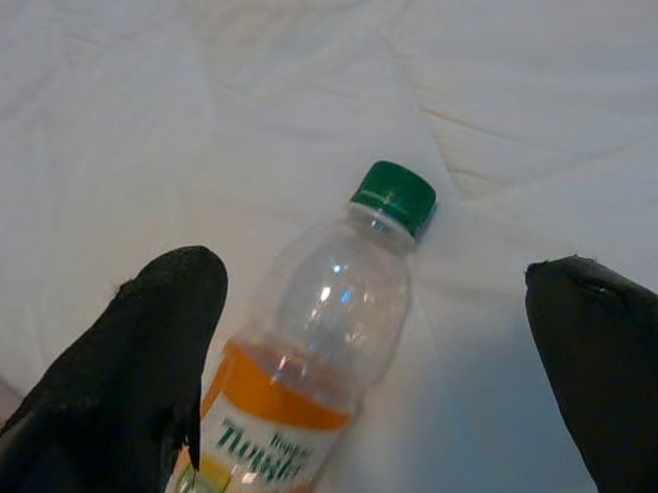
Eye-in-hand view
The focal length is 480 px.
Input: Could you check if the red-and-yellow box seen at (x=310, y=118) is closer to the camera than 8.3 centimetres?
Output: no red-and-yellow box visible
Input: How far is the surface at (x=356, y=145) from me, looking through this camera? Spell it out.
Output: twenty-one centimetres
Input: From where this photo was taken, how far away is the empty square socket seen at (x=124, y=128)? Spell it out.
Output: no empty square socket in view
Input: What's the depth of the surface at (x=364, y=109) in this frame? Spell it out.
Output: twenty-two centimetres
